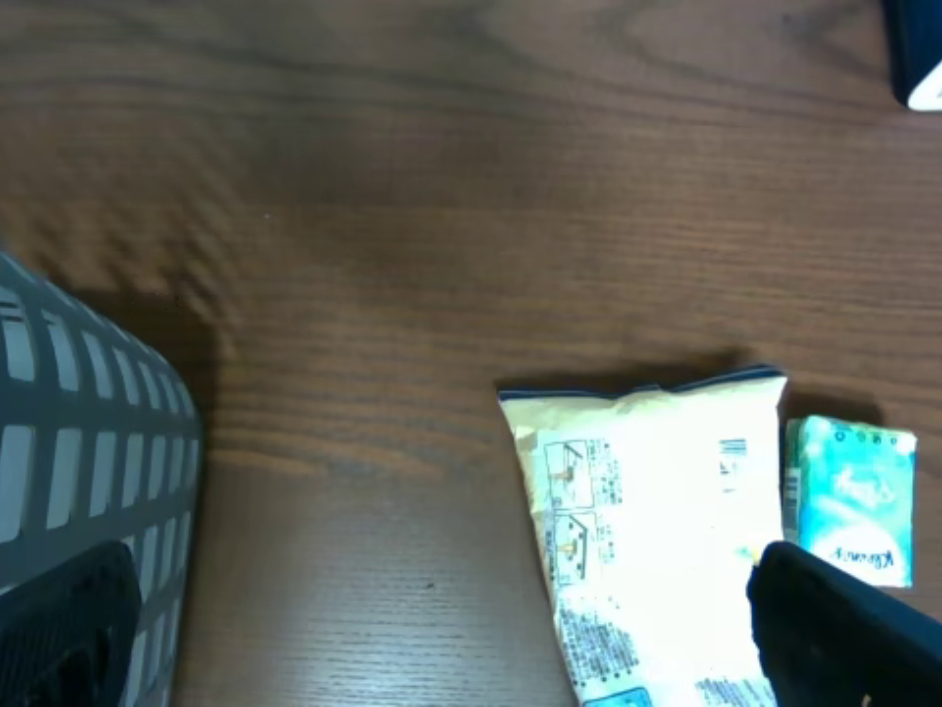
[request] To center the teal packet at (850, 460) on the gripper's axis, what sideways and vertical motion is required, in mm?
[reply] 194 mm right and 103 mm down
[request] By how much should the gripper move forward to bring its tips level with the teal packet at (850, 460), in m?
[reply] 0.175 m
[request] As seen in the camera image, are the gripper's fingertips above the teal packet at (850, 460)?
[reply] no
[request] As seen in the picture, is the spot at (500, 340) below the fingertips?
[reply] no
